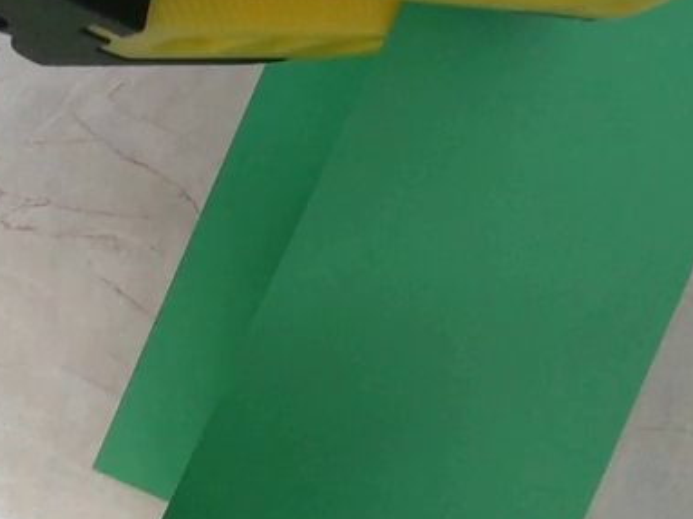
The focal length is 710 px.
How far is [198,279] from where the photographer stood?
144mm

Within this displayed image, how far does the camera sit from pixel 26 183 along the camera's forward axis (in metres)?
0.143

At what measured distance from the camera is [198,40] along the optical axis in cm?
8.6

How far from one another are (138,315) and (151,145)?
1.38 inches

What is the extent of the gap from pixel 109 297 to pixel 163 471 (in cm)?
3.7

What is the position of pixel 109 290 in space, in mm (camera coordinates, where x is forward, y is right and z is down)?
(143, -49, 6)

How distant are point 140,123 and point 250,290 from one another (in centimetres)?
4.1

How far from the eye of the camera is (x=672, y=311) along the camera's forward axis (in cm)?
14.5

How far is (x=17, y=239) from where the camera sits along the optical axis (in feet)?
0.466

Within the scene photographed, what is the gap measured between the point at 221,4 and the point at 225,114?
76mm

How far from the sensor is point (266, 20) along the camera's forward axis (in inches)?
3.02

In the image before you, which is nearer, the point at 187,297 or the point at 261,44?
the point at 261,44

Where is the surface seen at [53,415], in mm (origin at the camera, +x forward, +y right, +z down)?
(140, -60, 32)

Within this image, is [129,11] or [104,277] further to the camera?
[104,277]

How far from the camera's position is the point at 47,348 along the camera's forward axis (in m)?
0.141

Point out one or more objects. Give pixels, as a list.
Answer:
- paper (474,344)

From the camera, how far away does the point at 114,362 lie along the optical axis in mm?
142

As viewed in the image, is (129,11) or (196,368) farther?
(196,368)
